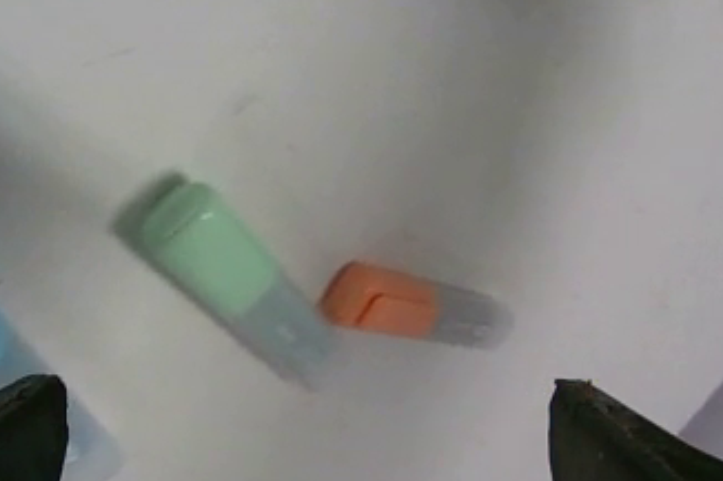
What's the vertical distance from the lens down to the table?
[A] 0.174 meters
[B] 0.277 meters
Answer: [A]
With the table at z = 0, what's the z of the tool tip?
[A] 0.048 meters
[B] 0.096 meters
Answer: [B]
